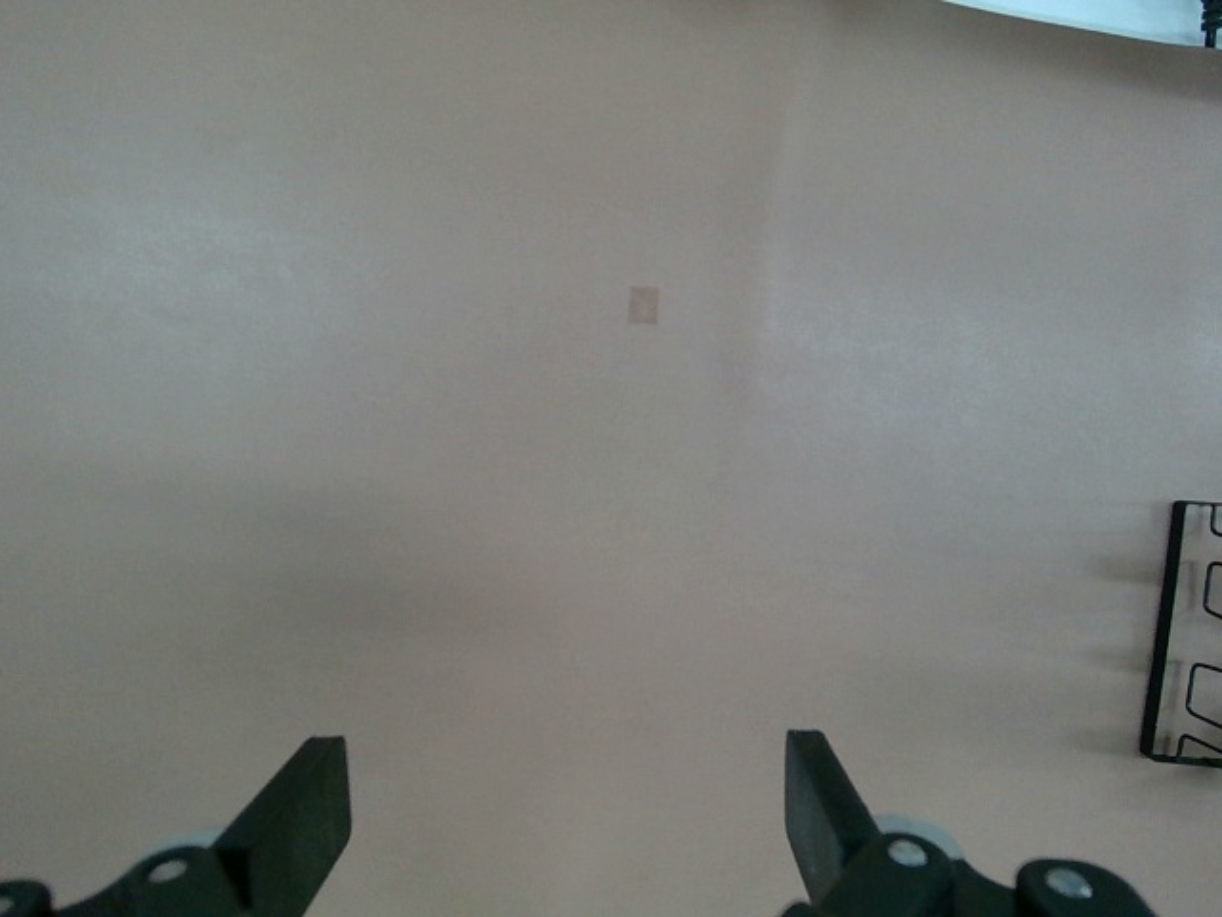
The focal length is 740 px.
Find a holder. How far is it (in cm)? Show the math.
Pixel: (1184, 631)
Opposite edges: (1180, 501), (1180, 763)
Size in pixels = 763 − 501 = 262 px
Real size ≈ 22.9 cm
Depth = focal length × real size / size in pixels = 740 × 22.9 / 262 = 64.7 cm
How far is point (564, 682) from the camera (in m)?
0.633
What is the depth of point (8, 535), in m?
0.620
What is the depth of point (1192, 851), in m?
0.647
